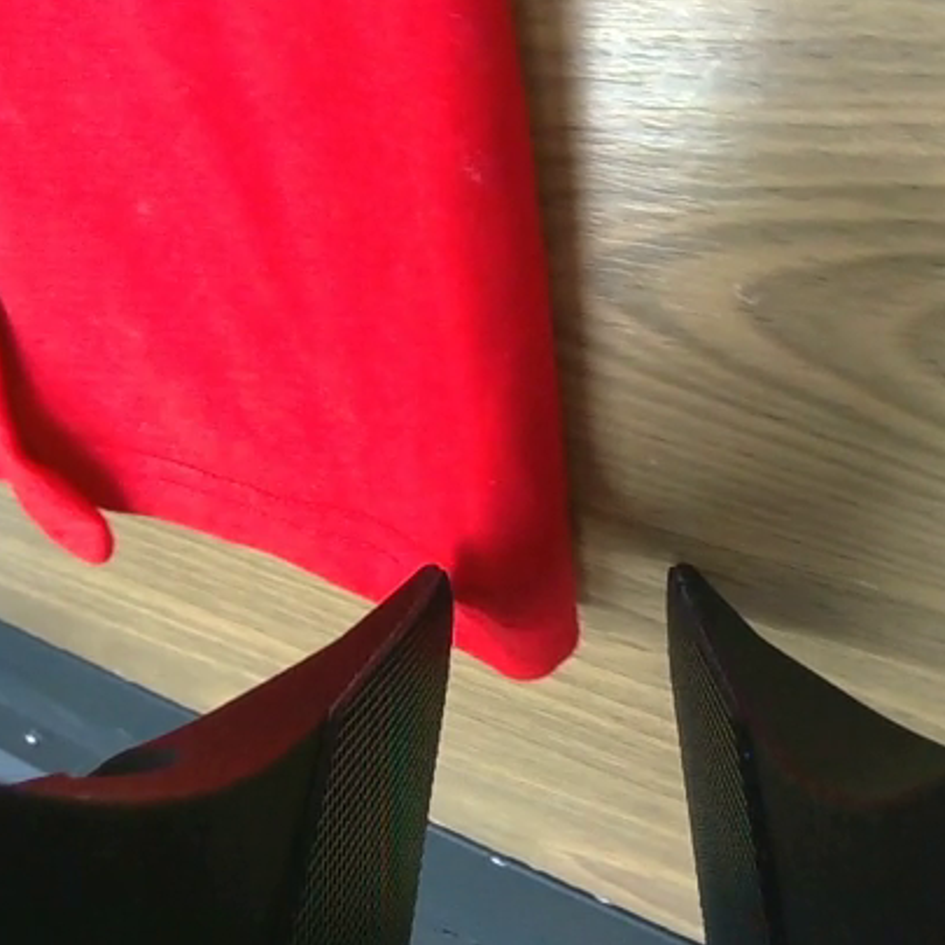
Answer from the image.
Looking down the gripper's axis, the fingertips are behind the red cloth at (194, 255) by 0.037 m.
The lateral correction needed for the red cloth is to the left.
